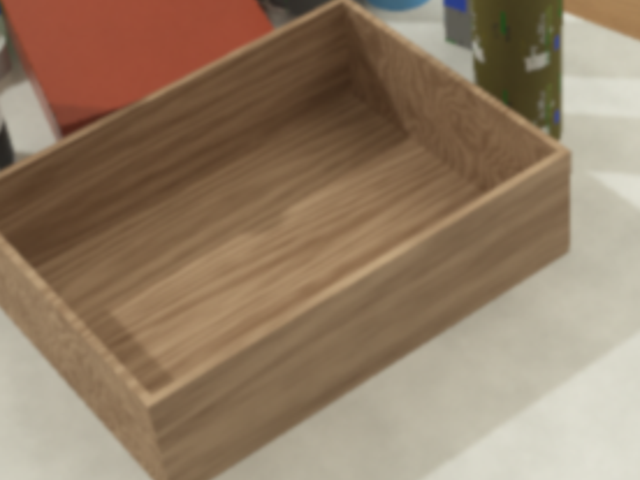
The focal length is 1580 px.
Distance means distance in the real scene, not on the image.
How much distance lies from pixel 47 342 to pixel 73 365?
3.1 centimetres

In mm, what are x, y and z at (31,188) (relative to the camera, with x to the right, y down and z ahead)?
(-165, -29, 907)

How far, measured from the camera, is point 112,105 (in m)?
0.982

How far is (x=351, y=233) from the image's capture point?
0.936 m

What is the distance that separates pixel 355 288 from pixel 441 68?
0.587 feet

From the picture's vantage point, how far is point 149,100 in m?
0.927

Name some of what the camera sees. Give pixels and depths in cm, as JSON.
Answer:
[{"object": "bin", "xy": [263, 233], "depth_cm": 94.3}, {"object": "can", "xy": [520, 26], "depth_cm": 89.8}]

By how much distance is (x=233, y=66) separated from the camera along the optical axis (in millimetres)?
953

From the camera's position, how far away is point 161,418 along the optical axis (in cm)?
76.5

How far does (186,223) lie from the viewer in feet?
3.136

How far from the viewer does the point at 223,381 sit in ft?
2.557

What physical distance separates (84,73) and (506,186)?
309 millimetres

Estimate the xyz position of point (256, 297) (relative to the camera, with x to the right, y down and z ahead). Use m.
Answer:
(-0.036, 0.033, 0.904)

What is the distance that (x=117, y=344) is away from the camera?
0.888 m
